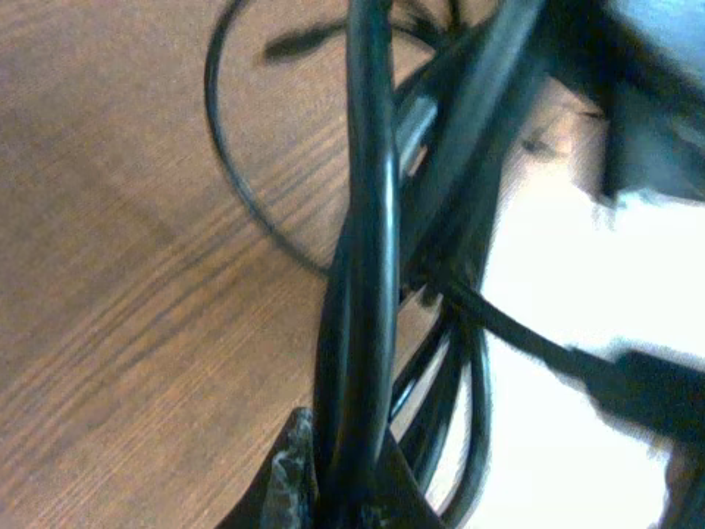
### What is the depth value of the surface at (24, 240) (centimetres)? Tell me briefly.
From the lens, the surface at (24, 240) is about 22.2 centimetres away.

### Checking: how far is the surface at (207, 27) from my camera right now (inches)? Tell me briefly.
The surface at (207, 27) has a depth from the camera of 11.0 inches.

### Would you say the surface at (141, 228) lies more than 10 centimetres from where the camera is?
Yes.

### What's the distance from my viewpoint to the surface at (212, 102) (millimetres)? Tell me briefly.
The distance from the camera to the surface at (212, 102) is 270 millimetres.

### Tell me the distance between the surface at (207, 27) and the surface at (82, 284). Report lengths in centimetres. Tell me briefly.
A string stretched from the surface at (207, 27) to the surface at (82, 284) would measure 16.4 centimetres.

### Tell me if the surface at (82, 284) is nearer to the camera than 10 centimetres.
No.

